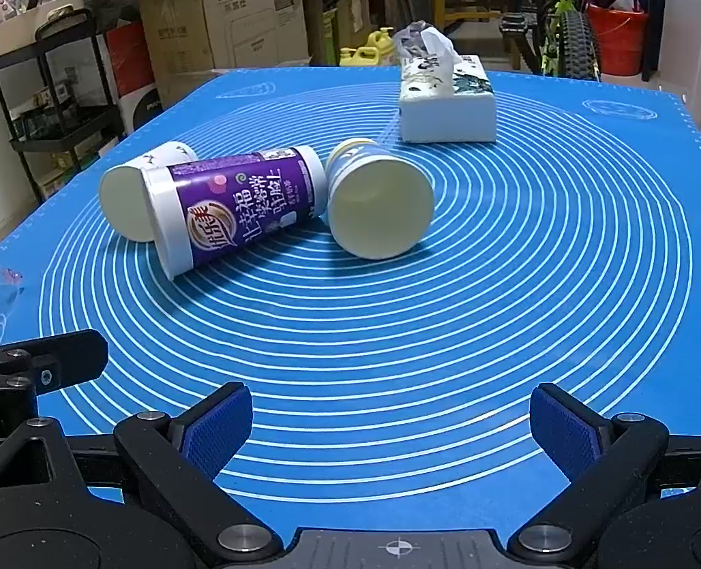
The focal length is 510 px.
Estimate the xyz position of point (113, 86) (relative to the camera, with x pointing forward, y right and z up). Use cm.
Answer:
(116.6, -63.6, 51.2)

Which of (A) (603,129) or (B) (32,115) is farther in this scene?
(B) (32,115)

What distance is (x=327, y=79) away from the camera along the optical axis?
2.176 feet

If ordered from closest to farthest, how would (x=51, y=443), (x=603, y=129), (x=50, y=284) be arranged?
(x=51, y=443), (x=50, y=284), (x=603, y=129)

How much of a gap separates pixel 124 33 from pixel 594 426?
1395mm

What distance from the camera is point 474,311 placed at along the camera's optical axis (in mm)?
293

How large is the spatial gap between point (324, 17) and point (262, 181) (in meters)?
1.333

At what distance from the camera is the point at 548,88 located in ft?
1.858

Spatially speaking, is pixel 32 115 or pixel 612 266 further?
pixel 32 115

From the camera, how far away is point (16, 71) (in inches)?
44.41

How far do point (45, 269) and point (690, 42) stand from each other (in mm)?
1735

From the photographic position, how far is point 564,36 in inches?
30.06

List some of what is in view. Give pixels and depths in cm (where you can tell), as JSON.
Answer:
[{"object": "light blue cup", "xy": [377, 204], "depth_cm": 32.0}, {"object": "white cup", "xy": [135, 197]}, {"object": "purple cup", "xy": [237, 210], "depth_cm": 32.8}]

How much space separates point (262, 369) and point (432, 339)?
0.317 ft

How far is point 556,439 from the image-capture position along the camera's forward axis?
11.4cm

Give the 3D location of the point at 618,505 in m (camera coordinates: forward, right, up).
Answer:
(0.062, 0.039, -0.033)

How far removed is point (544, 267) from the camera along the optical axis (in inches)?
12.42

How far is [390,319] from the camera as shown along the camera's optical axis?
0.297 metres
